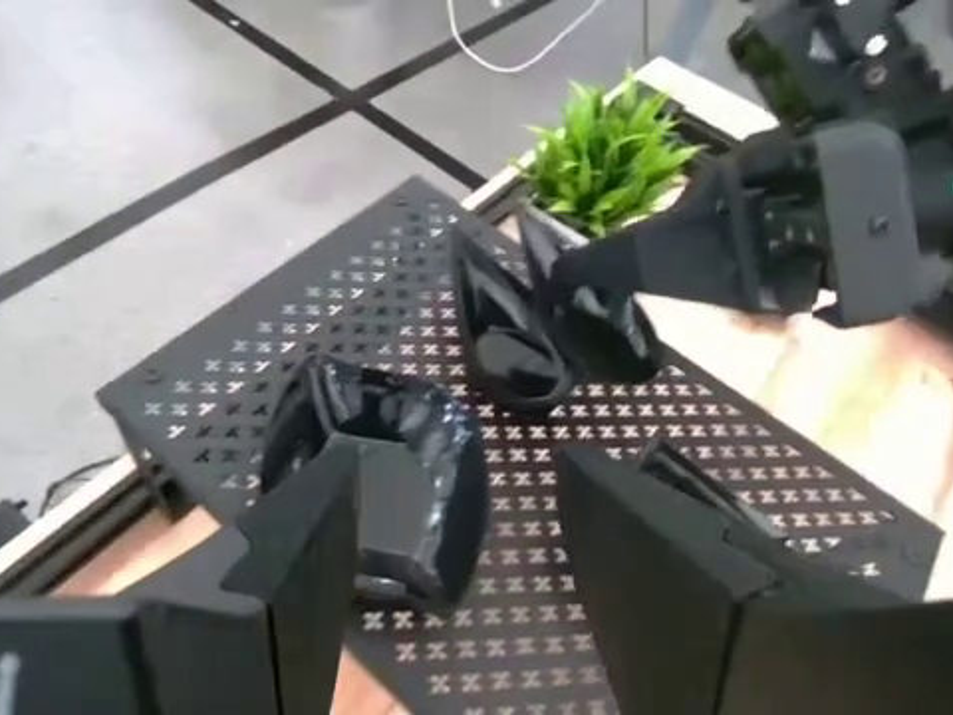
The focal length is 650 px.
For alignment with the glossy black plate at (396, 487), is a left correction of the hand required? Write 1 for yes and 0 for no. 1
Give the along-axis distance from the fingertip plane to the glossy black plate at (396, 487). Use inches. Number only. 5.0
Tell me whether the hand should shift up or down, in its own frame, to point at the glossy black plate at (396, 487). down
